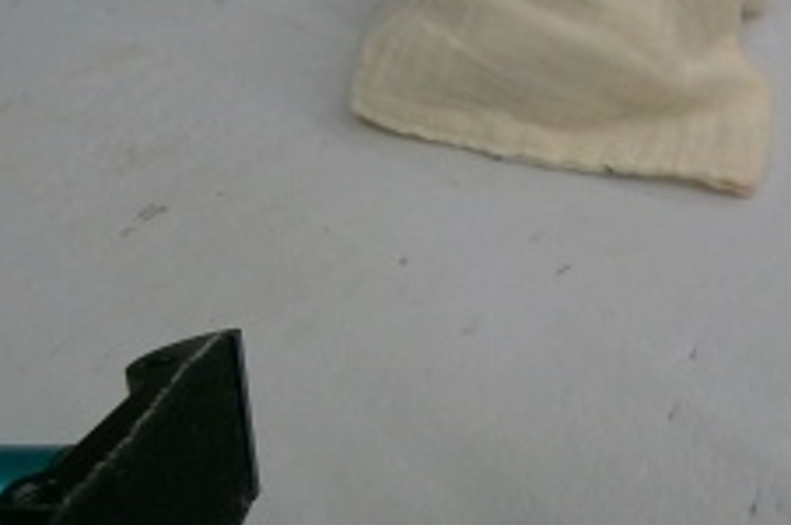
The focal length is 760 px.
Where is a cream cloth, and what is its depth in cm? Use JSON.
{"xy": [558, 57], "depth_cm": 22.4}
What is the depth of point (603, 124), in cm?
23.9
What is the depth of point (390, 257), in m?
0.213
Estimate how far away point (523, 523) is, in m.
0.159
